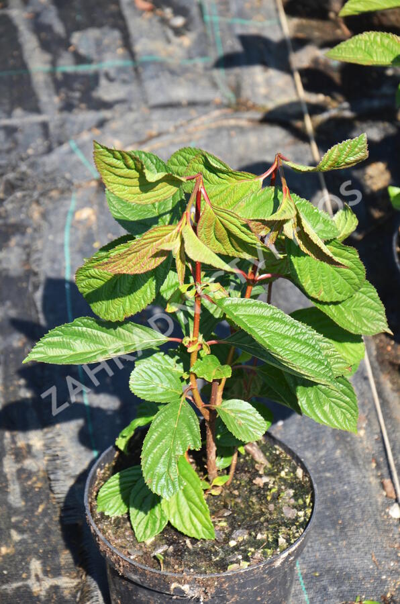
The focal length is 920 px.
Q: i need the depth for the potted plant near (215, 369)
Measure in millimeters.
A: 648 millimeters
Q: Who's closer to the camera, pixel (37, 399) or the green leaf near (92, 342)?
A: the green leaf near (92, 342)
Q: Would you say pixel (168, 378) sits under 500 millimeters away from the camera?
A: nope
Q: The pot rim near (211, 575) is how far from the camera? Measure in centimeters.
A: 66 centimeters
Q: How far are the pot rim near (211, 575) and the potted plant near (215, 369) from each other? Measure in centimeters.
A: 15 centimeters
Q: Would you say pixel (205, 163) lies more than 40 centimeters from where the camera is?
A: yep
